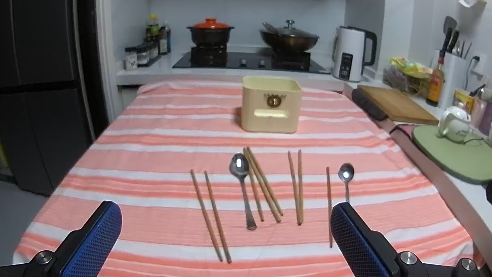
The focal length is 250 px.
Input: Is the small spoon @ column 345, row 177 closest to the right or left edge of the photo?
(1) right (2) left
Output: 1
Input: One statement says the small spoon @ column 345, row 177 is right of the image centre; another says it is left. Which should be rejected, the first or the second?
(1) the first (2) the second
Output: 2
